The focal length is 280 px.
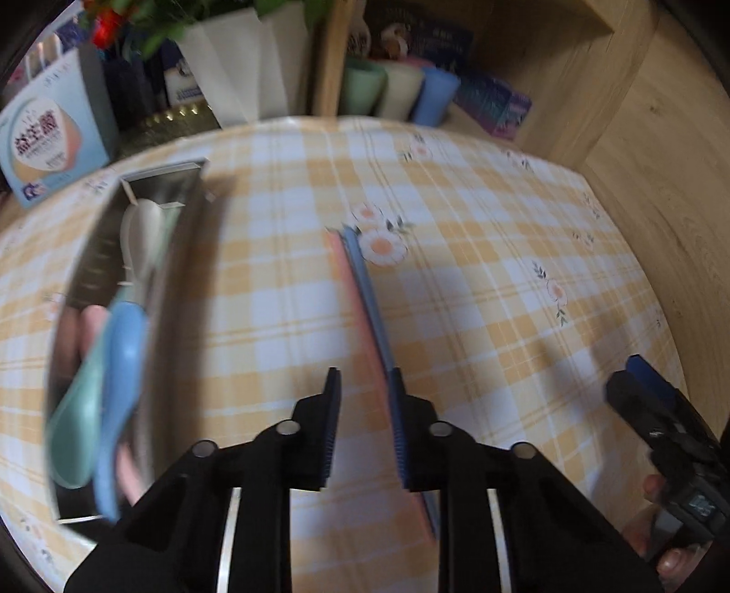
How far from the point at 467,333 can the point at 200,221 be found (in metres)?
0.229

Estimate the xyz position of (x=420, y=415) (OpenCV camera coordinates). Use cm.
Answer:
(1.9, 3.7, 8.6)

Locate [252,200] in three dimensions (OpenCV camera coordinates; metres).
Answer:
(-0.096, -0.089, 0.221)

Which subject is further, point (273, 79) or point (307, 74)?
point (307, 74)

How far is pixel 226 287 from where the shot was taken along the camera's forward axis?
177 mm

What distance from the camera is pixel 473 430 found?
0.156 meters

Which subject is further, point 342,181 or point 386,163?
point 386,163

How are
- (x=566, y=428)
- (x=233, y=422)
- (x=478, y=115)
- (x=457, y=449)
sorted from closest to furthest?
(x=457, y=449)
(x=233, y=422)
(x=566, y=428)
(x=478, y=115)

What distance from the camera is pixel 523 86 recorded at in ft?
1.233

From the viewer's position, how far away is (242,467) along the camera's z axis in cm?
6.4

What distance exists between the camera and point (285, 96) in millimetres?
262

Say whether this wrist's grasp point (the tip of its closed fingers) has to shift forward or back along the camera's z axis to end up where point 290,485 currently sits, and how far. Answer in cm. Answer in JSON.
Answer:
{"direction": "back", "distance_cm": 7.0}

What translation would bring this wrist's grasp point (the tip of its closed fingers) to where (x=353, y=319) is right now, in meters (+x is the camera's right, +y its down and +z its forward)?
(-0.006, -0.024, 0.051)

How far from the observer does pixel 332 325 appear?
0.177 meters

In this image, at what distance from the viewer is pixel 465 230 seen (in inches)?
9.62

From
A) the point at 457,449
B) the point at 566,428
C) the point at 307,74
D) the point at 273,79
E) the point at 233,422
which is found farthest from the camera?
the point at 307,74

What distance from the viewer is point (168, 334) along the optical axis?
0.457ft

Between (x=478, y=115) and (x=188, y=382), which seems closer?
(x=188, y=382)

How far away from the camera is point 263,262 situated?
19.2cm

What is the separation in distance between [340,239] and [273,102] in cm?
21.6

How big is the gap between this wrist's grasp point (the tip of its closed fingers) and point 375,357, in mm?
41

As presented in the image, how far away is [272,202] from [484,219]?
206mm

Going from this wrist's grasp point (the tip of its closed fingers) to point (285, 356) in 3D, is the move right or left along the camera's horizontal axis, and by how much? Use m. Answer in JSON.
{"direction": "left", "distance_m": 0.046}

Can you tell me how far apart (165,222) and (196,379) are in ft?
0.460

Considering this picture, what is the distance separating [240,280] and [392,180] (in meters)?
0.178

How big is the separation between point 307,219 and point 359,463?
0.181 metres

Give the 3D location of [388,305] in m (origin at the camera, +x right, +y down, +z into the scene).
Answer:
(0.017, 0.001, 0.191)
